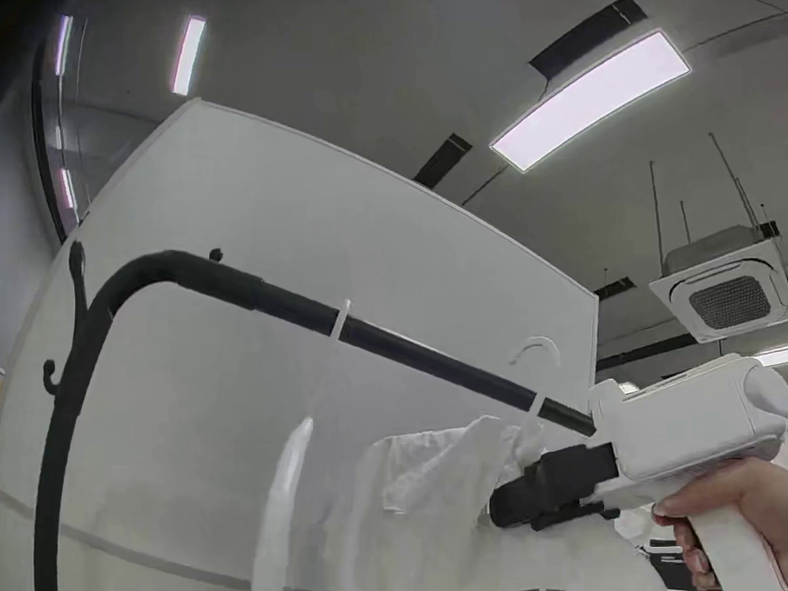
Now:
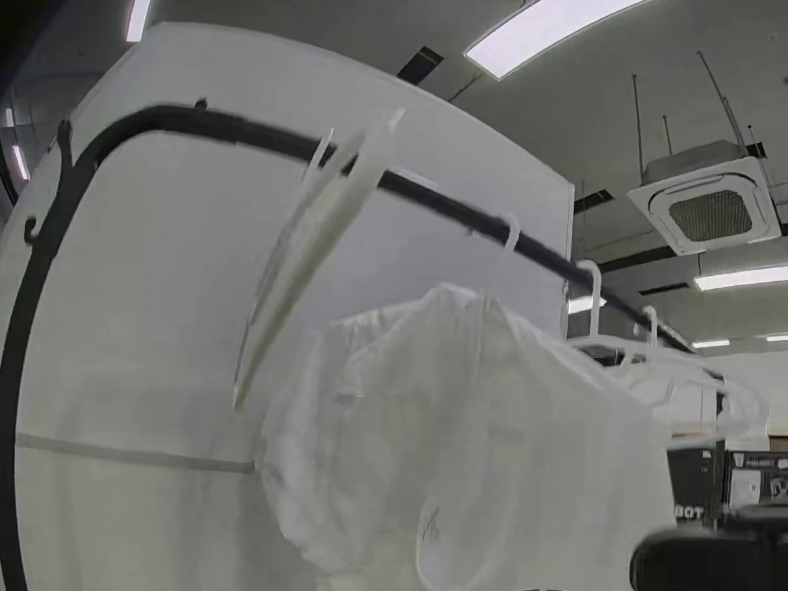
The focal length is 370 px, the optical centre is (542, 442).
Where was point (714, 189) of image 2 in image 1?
[732, 276]
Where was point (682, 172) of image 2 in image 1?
[701, 261]
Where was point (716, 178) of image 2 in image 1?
[734, 265]
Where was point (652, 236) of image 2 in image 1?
[674, 324]
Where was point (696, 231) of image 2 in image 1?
[716, 318]
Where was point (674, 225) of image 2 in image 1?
[695, 313]
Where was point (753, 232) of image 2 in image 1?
[772, 315]
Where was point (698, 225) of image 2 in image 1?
[718, 313]
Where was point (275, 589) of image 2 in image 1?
out of view
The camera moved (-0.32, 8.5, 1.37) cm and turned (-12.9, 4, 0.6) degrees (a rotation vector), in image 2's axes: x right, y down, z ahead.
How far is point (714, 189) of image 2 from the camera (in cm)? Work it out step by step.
In image 1: (732, 276)
Lens distortion: too large to triangulate
Depth: about 213.5 cm
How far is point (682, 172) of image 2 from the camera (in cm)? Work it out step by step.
In image 1: (701, 261)
Lens distortion: too large to triangulate
Depth: about 211.8 cm
